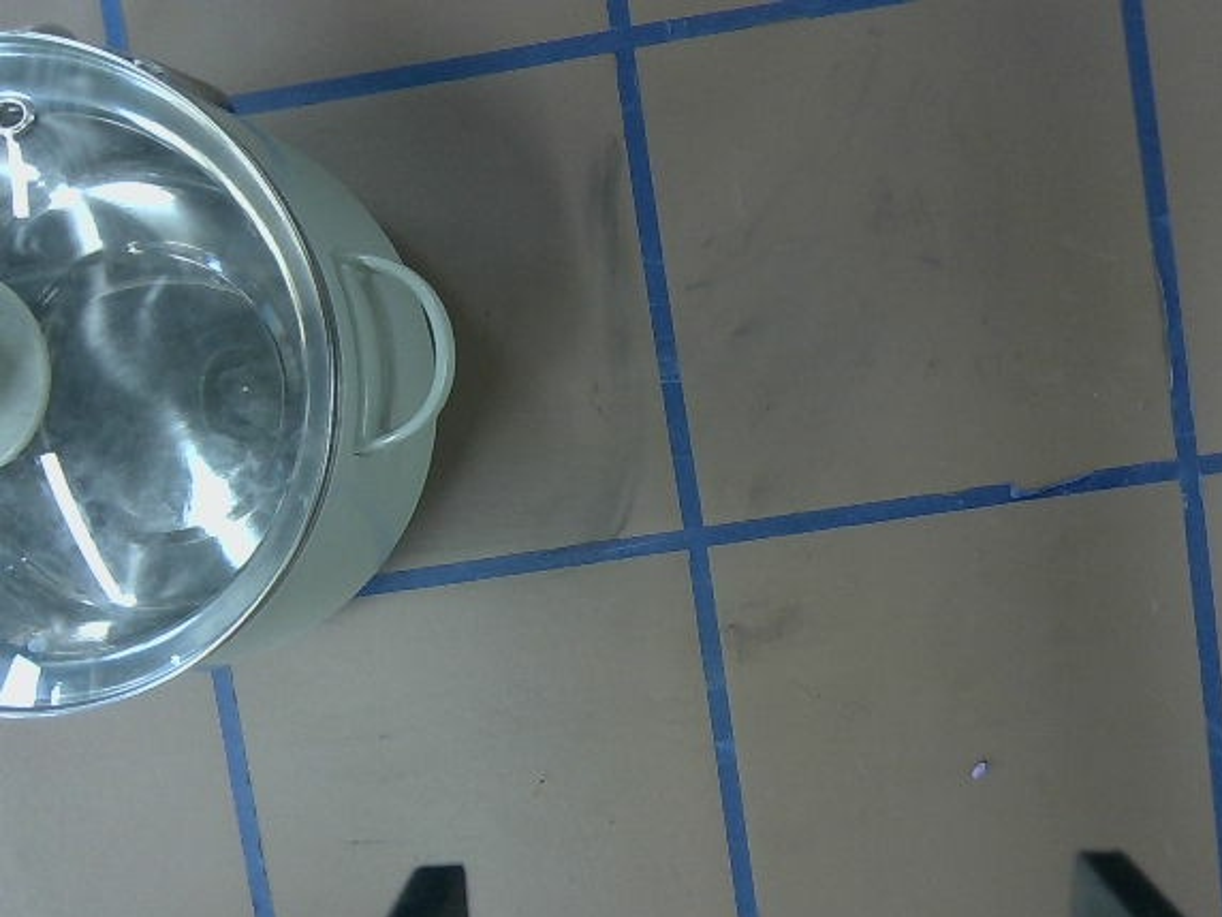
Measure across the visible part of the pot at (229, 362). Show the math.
Real size ≈ 20.7 cm
Edges: (227, 112), (227, 659)
Size in pixels = 659 - 112 = 547 px
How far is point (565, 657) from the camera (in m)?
0.486
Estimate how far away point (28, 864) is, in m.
0.505
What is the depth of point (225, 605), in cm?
35.6
